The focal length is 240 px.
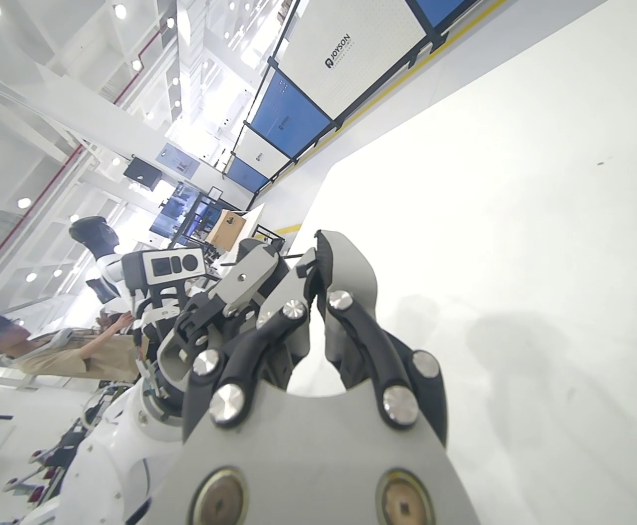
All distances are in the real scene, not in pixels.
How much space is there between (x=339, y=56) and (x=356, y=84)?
29.7cm

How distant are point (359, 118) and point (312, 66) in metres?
0.739

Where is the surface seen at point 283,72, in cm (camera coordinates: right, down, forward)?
(-45.3, -205.0, 256.2)

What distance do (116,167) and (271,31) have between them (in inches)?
167.52

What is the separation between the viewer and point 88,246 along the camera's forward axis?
1385 millimetres

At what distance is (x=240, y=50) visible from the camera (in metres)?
4.499

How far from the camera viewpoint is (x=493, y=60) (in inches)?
48.53

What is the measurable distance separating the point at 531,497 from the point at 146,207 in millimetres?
6591

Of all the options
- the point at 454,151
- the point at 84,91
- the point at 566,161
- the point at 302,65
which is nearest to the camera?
the point at 566,161

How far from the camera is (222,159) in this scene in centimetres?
505.4

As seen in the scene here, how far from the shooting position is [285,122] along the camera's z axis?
3.209m

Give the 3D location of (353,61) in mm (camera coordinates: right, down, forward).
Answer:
(294, -1842, 2183)

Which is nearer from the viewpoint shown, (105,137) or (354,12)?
(354,12)

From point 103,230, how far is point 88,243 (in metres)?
0.107

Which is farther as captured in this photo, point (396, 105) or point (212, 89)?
point (212, 89)

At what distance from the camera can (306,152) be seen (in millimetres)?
3546

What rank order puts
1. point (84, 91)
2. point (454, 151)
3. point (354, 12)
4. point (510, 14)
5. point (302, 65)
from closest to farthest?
point (454, 151) < point (510, 14) < point (354, 12) < point (302, 65) < point (84, 91)

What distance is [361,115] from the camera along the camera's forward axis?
7.900 feet

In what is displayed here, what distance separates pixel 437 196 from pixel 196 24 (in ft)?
21.257

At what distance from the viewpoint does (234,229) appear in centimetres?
170.2

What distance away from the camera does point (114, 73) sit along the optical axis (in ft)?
14.394

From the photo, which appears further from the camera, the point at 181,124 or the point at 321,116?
the point at 181,124

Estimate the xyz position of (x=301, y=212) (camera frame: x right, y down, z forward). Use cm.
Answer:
(-22.9, -42.5, 250.0)
